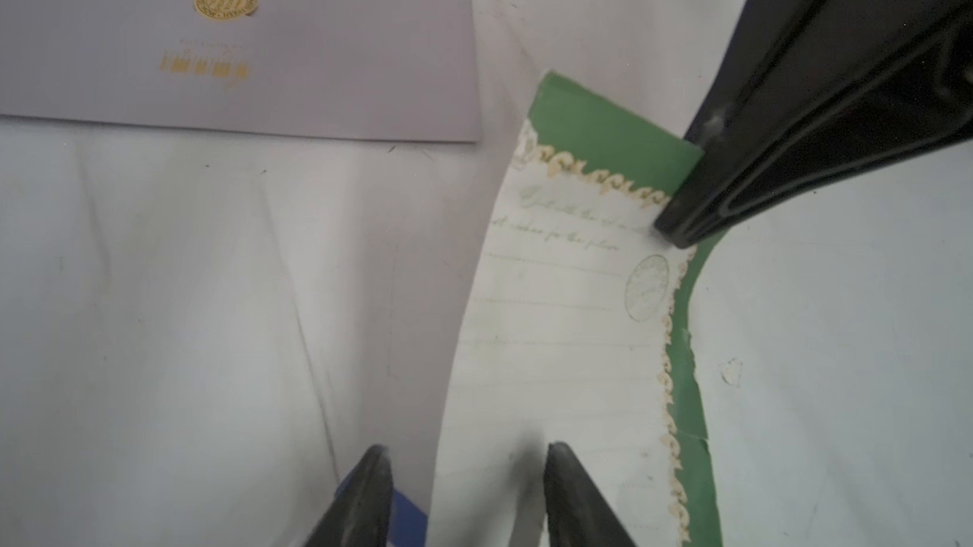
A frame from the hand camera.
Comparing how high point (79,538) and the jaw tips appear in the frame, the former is lower.
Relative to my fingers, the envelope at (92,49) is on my left.
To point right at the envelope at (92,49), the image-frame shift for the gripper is up.
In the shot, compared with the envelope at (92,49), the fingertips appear lower.
